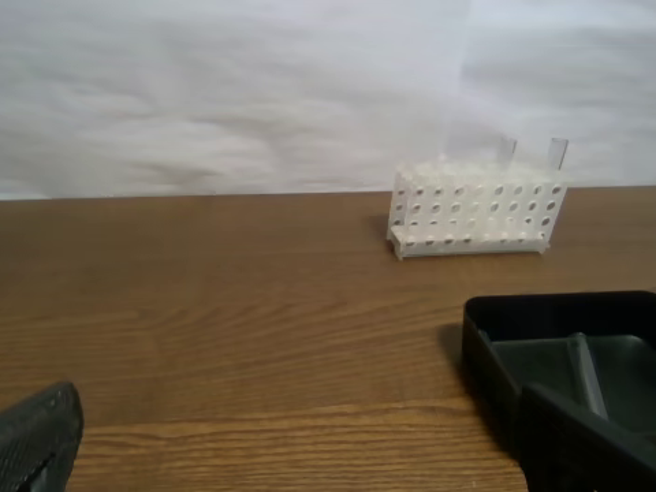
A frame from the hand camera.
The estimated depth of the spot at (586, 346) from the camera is 385 mm.
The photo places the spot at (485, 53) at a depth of 593 mm.
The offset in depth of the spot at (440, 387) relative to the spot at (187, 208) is -247 mm.
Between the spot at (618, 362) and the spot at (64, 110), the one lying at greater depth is the spot at (64, 110).
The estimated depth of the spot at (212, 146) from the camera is 593 mm.
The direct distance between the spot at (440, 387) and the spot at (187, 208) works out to 401 mm.
